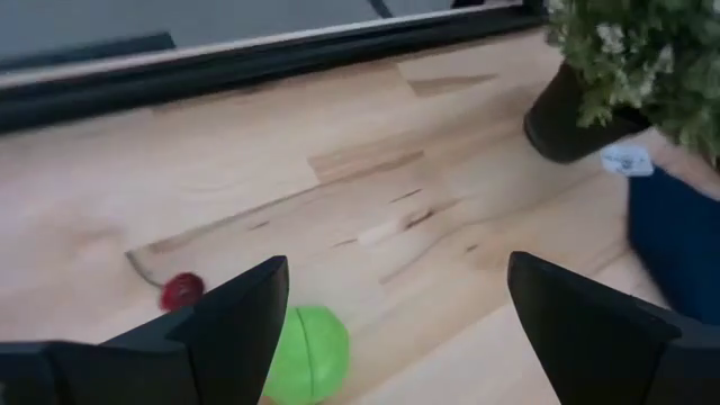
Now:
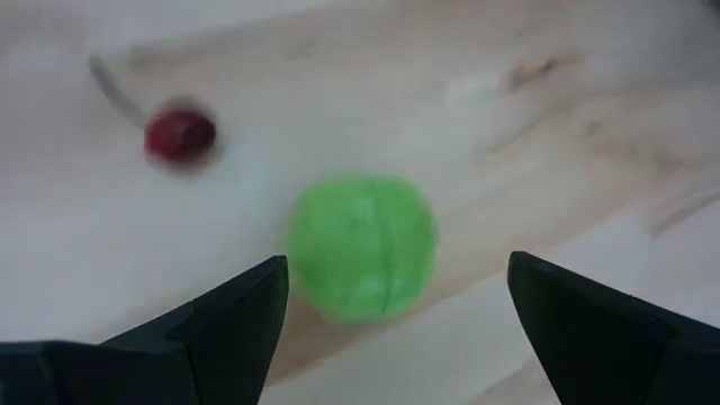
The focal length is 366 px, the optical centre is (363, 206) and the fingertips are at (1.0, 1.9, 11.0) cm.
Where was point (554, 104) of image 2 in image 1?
[436, 236]
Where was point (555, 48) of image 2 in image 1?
[433, 199]
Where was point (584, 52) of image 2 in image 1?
[455, 198]
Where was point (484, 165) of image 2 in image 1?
[387, 288]
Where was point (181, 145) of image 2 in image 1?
[182, 296]
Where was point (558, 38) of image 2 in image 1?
[435, 192]
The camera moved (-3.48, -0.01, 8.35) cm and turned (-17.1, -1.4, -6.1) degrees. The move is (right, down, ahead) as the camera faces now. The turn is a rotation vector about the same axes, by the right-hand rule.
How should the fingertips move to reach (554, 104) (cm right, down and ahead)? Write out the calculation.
Match in image 1: (436, 236)
Lens distortion: small
Without the rotation = (436, 236) rotated by (17.1, 1.4, 6.1) degrees = (449, 134)
Parallax in x = 449 − 554 = -105 px
Pixels from centre = 449 − 363 = 86 px
Depth = (focal length × move right − pixels from centre × move ahead) / parallax = (366 × (-3.48) − 86 × 8.35) / (-105) = (-1273.68 − 718.1) / (-105) = -1991.78 / (-105) = 19.0 cm
Right of the camera = (x − centre x) × depth / focal length = (554 − 363) × 19.0 / 366 = 9.9 cm
Down from the camera = (y − centre y) × depth / focal length = (104 − 206) × 19.0 / 366 = -5.3 cm
From the fingertips = (right, down, depth) − fingertips = (9.9, -5.3, 19.0) − (1.0, 1.9, 11.0) = (8.9, -7.2, 8.0) cm
Between the fingers? no
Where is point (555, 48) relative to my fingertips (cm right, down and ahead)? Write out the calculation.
Match in image 1: (433, 199)
Lens distortion: small
Without the rotation = (433, 199) rotated by (17.1, 1.4, 6.1) degrees = (452, 94)
Parallax in x = 452 − 555 = -103 px
Pixels from centre = 452 − 363 = 89 px
Depth = (focal length × move right − pixels from centre × move ahead) / parallax = (366 × (-3.48) − 89 × 8.35) / (-103) = (-1273.68 − 743.15) / (-103) = -2016.83 / (-103) = 19.6 cm
Right of the camera = (x − centre x) × depth / focal length = (555 − 363) × 19.6 / 366 = 10.3 cm
Down from the camera = (y − centre y) × depth / focal length = (48 − 206) × 19.6 / 366 = -8.5 cm
From the fingertips = (right, down, depth) − fingertips = (10.3, -8.5, 19.6) − (1.0, 1.9, 11.0) = (9.3, -10.4, 8.6) cm
Between the fingers? no
